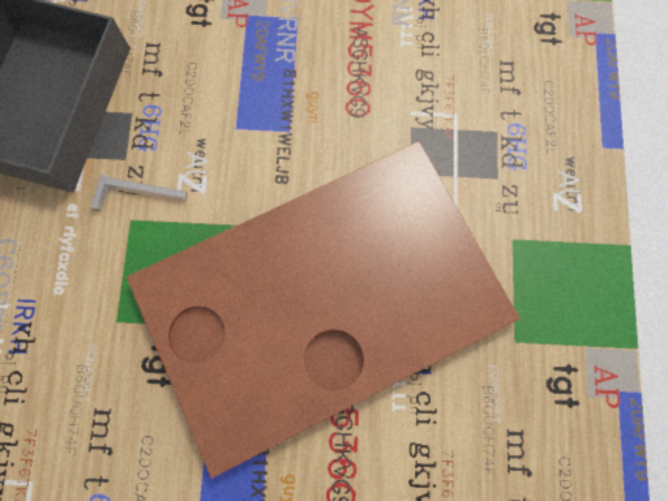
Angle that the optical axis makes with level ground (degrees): 76
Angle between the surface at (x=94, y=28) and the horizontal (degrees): 90
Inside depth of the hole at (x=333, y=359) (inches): 0.3
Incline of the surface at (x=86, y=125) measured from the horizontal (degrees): 90
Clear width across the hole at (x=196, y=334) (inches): 1.2
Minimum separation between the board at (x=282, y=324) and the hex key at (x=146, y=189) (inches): 1.2
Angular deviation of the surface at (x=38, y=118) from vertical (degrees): 90
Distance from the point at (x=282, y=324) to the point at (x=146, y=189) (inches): 4.5
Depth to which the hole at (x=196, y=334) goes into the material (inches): 0.2
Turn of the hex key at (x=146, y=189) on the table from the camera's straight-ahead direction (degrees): 82
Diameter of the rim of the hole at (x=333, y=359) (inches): 1.3
